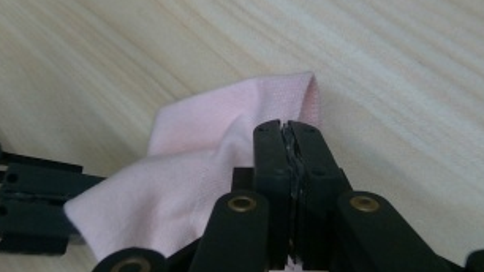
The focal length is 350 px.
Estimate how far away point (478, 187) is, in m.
0.12
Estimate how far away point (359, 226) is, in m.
0.06
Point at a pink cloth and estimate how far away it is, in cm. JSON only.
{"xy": [146, 211], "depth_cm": 9.3}
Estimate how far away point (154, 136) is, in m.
0.12
